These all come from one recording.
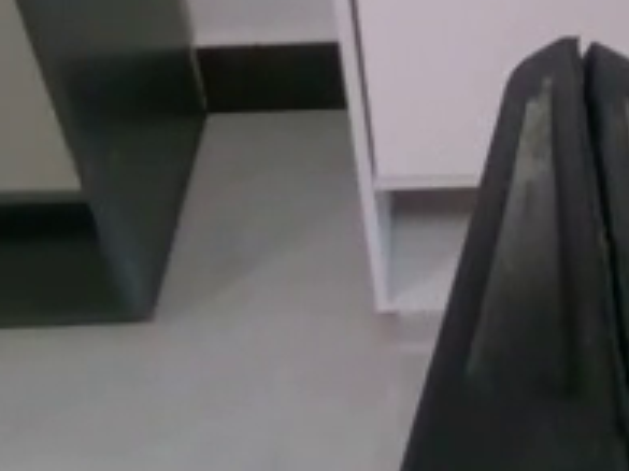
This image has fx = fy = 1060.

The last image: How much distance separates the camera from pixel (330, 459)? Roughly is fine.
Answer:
Estimated at 751 millimeters.
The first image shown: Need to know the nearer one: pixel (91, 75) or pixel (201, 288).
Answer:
Pixel (91, 75) is in front.
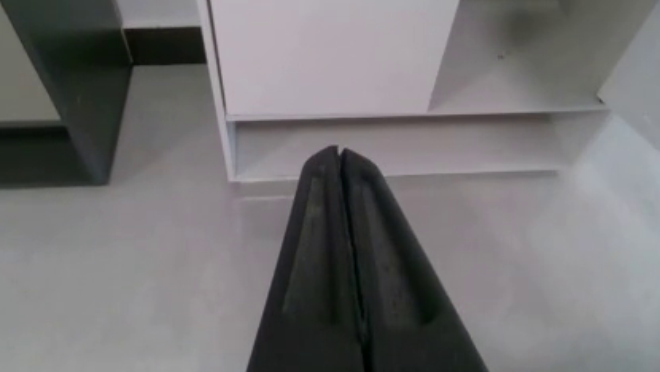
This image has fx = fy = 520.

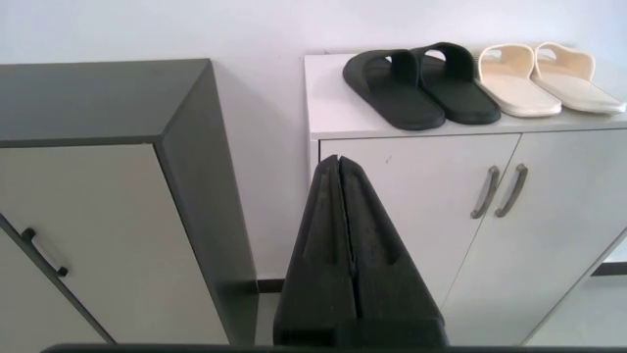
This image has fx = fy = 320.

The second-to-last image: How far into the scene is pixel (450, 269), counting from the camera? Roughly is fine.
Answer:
That's 696 millimeters.
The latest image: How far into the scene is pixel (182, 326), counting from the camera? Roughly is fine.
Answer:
631 millimeters, roughly.
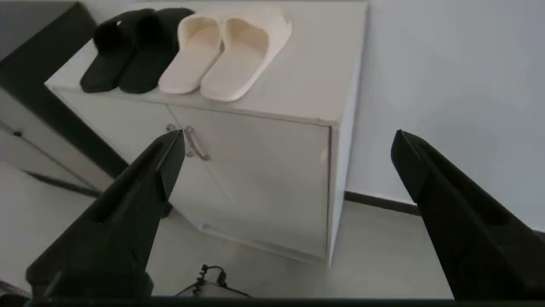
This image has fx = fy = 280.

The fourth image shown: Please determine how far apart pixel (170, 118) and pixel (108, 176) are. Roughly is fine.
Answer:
That's roughly 664 millimeters.
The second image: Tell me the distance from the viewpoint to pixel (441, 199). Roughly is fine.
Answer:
Somewhere near 762 millimeters.
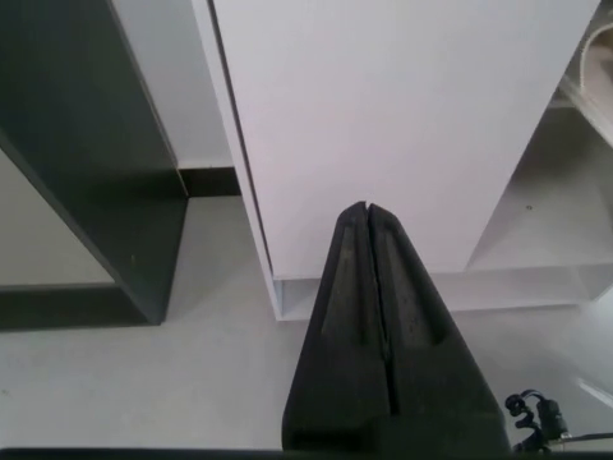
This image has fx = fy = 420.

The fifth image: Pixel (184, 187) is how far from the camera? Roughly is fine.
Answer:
Pixel (184, 187) sits about 803 millimeters away.
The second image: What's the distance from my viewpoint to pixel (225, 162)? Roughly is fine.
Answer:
Depth: 777 millimeters.
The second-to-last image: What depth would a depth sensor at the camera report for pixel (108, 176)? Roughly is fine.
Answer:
996 millimeters, roughly.
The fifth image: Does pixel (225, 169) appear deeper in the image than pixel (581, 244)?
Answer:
Yes
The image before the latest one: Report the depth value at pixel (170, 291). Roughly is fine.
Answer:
I'd say 961 millimeters.
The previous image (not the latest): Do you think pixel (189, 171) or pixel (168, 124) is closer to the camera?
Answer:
Pixel (168, 124), I think.
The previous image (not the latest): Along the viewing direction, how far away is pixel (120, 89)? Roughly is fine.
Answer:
It's about 486 millimeters away.
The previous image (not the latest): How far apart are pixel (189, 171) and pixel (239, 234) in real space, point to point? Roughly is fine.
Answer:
About 378 millimeters.
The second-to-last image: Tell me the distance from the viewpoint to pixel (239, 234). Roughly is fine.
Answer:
That's 940 millimeters.
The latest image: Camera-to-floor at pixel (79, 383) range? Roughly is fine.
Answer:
Its depth is about 625 millimeters.
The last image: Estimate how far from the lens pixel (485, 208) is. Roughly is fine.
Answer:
Roughly 432 millimeters.
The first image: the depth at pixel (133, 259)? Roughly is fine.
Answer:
Around 823 millimeters.
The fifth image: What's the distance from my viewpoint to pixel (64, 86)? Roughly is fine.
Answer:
About 444 millimeters.
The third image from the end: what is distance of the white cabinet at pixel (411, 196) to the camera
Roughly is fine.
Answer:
Maybe 448 millimeters.
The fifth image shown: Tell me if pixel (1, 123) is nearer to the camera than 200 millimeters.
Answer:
No
